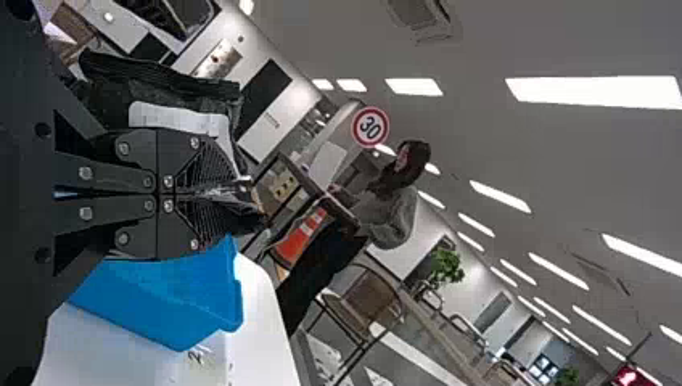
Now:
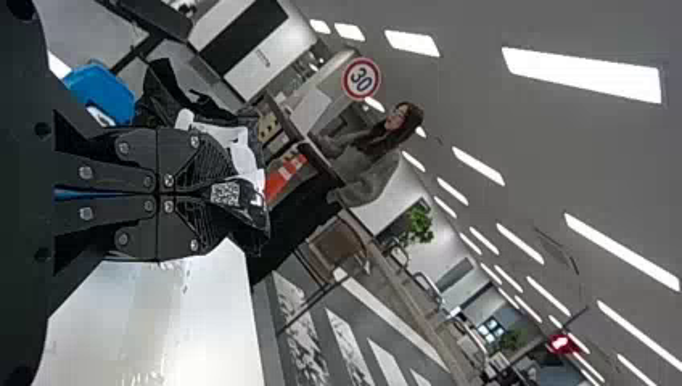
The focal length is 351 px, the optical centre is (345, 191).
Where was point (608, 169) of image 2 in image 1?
[641, 183]
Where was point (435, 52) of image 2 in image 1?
[437, 91]
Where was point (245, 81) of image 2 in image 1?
[257, 144]
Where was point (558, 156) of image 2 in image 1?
[583, 176]
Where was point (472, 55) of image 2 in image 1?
[475, 90]
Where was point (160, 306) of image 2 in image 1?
out of view
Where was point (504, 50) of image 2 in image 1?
[508, 81]
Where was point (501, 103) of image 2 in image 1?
[512, 132]
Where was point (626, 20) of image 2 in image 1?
[628, 35]
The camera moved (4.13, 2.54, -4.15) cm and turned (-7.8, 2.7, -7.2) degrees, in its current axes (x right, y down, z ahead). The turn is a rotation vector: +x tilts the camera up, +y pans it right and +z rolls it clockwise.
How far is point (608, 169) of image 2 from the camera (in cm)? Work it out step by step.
In image 1: (641, 183)
Lens distortion: small
With the camera's turn undone = (641, 183) rotated by (7.8, -2.7, 7.2) degrees = (617, 171)
Disparity in x = 617 - 608 = 9 px, too small to triangulate
Depth: about 284.8 cm
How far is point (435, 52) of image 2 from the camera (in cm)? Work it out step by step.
In image 1: (437, 91)
Lens distortion: small
With the camera's turn undone = (437, 91) rotated by (7.8, -2.7, 7.2) degrees = (439, 51)
Disparity in x = 439 - 435 = 4 px, too small to triangulate
Depth: about 372.1 cm
